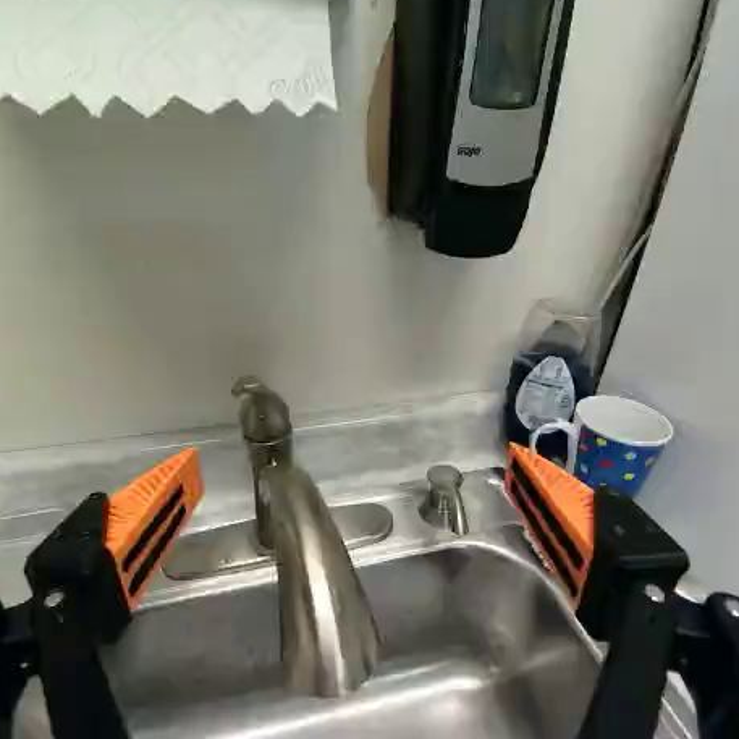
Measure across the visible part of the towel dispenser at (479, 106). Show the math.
True span ≈ 13.0 cm
Edges: (394, 102), (552, 111)
Span in the image = √((552 - 394)² + (111 - 102)²) = 158 px
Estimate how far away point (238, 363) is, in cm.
44.8
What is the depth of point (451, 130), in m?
0.292
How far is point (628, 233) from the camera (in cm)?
46.0
